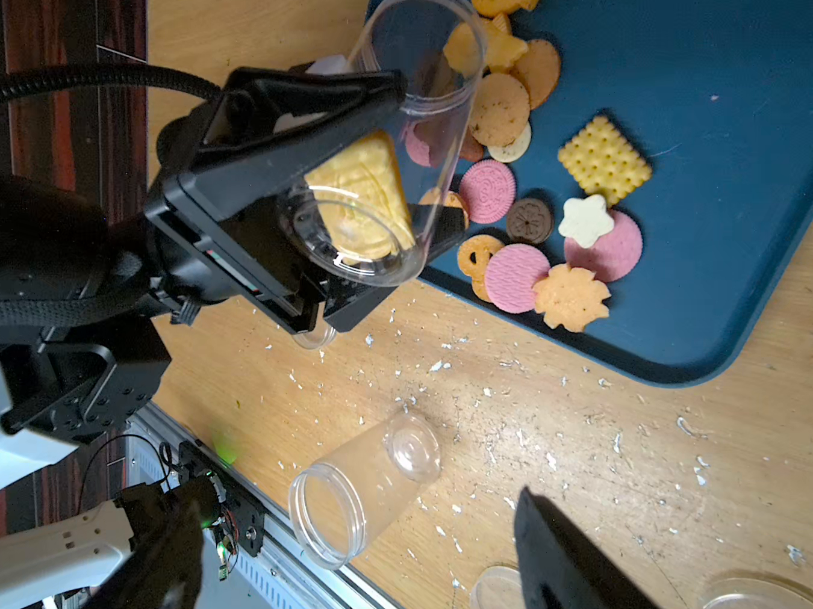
**Question:** After a quarter turn to the left, which edge would the blue tray located at <774, 21> be closer to, the top or bottom?
**Answer:** top

**Question:** If the yellow cookie located at <597, 157> were knocked straight sideways toward the closer of the photo's left and right edges, which edge would it head for, left or right?
**Answer:** right

